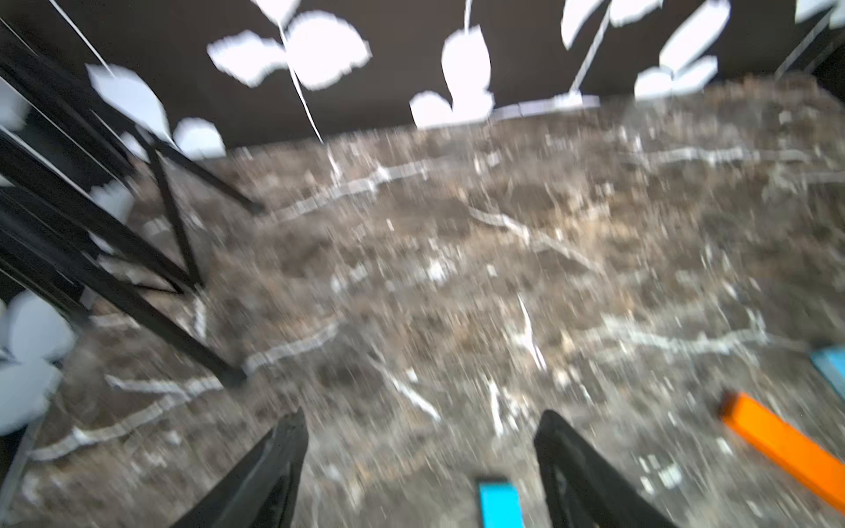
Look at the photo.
Does the blue block at (500, 497) lie on the left-hand or right-hand side of the gripper?
The blue block at (500, 497)? right.

What is the forward (approach-axis) distance from the jaw tips to the blue block at (500, 497)? I need it in inches.
Estimated 2.5 inches.

